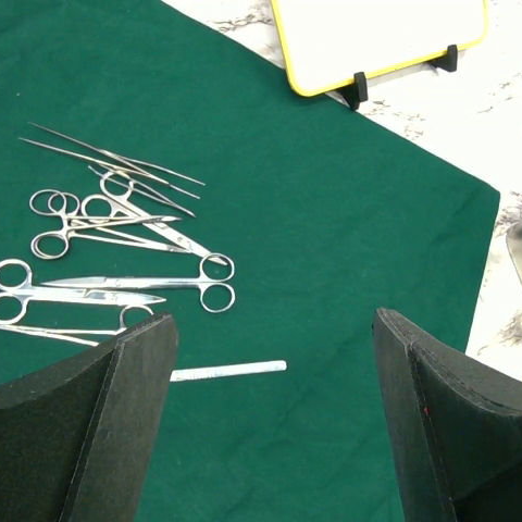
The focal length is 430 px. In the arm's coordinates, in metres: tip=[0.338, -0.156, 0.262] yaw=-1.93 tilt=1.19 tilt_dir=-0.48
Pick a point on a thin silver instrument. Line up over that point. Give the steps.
Thin silver instrument: pixel (204, 282)
Where the gripper would land: (207, 366)
Offset right in the picture ≈ -0.007 m
Offset up in the picture ≈ 0.074 m
Picture right, in the arm's axes = (cos(yaw), sin(yaw)) = (cos(-1.93), sin(-1.93)) = (-0.352, -0.936)
Picture up, in the arm's axes = (-sin(yaw), cos(yaw)) = (0.936, -0.352)
Move = offset right × picture right + offset up × picture up = -0.007 × (-0.352, -0.936) + 0.074 × (0.936, -0.352) = (0.072, -0.019) m
Target = tip + move = (0.338, -0.156) + (0.072, -0.019) = (0.410, -0.175) m
Distance to move = √(0.072² + (-0.019)²) = 0.074 m
Lined up already (within 0.02 m)? 0.074 ≥ 0.02, so no
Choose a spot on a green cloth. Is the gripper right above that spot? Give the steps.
Green cloth: pixel (339, 222)
Where the gripper would land: (207, 366)
Offset right in the picture ≈ 0.128 m
Offset up in the picture ≈ 0.148 m
Picture right, in the arm's axes = (cos(yaw), sin(yaw)) = (cos(-1.93), sin(-1.93)) = (-0.352, -0.936)
Picture up, in the arm's axes = (-sin(yaw), cos(yaw)) = (0.936, -0.352)
Move = offset right × picture right + offset up × picture up = 0.128 × (-0.352, -0.936) + 0.148 × (0.936, -0.352) = (0.093, -0.172) m
Target = tip + move = (0.338, -0.156) + (0.093, -0.172) = (0.431, -0.328) m
Distance to move = √(0.093² + (-0.172)²) = 0.196 m
Lined up (within 0.02 m)? 0.196 ≥ 0.02, so no
